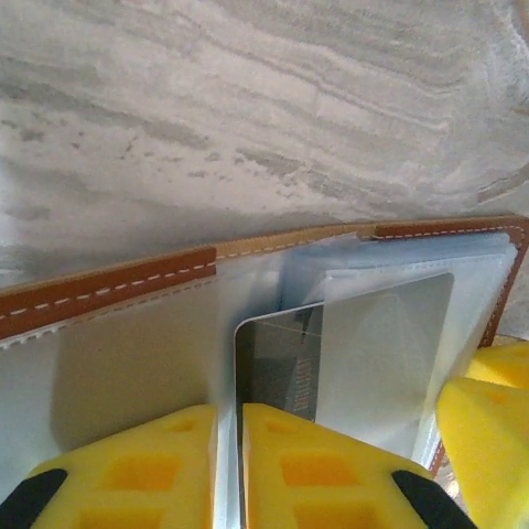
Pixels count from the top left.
Would the tool's pointing direction hit within 3 cm of the dark credit card at <278, 369>? True or false?
True
